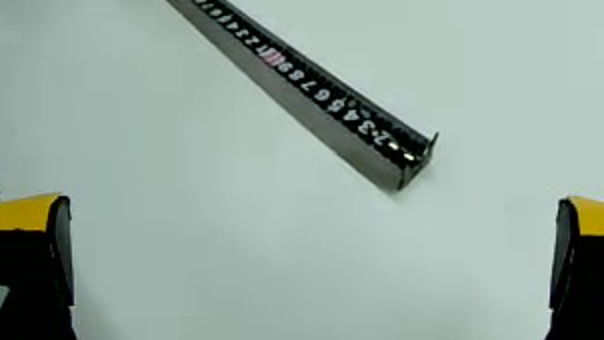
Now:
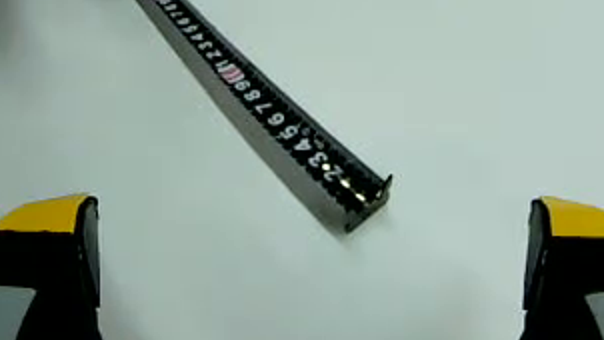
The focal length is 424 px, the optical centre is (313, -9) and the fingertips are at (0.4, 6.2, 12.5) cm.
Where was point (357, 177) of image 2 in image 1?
[404, 139]
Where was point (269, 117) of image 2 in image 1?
[315, 93]
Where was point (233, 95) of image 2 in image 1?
[277, 75]
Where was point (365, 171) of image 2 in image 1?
[410, 132]
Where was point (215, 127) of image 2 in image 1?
[255, 107]
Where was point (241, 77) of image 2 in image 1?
[282, 59]
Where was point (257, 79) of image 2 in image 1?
[298, 60]
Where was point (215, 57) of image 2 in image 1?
[253, 43]
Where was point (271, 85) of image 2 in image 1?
[313, 65]
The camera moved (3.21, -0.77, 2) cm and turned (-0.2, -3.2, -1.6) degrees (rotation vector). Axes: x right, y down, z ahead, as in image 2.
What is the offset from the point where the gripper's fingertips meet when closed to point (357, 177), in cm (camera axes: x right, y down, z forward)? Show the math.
In image 1: (404, 139)
Lens distortion: large, but it has little effect on this depth
Without the rotation = (404, 139) rotated by (0.2, 3.2, 1.6) degrees = (425, 142)
Disparity in x = 425 - 357 = 68 px
Pixels from centre = 425 - 313 = 112 px
Depth = (focal length * move right - pixels from centre * move ahead) / disparity = (424 * 3.21 - 112 * 2) / 68 = (1361.04 - 224) / 68 = 1137.04 / 68 = 16.7 cm
Right of the camera ≈ 1.9 cm
Down from the camera ≈ 7.9 cm
Offset = (right, down, depth) - fingertips = (1.9, 7.9, 16.7) - (0.4, 6.2, 12.5) = (1.5, 1.7, 4.2) cm
Would the fingertips close on that exact spot? no
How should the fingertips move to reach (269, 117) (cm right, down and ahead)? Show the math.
In image 1: (315, 93)
Lens distortion: small
Without the rotation = (315, 93) rotated by (0.2, 3.2, 1.6) degrees = (336, 92)
Disparity in x = 336 - 269 = 67 px
Pixels from centre = 336 - 313 = 23 px
Depth = (focal length * move right - pixels from centre * move ahead) / disparity = (424 * 3.21 - 23 * 2) / 67 = (1361.04 - 46) / 67 = 1315.04 / 67 = 19.6 cm
Right of the camera ≈ -2.1 cm
Down from the camera ≈ 6.0 cm
Offset = (right, down, depth) - fingertips = (-2.1, 6.0, 19.6) - (0.4, 6.2, 12.5) = (-2.5, -0.2, 7.1) cm
Would the fingertips close on that exact spot? no
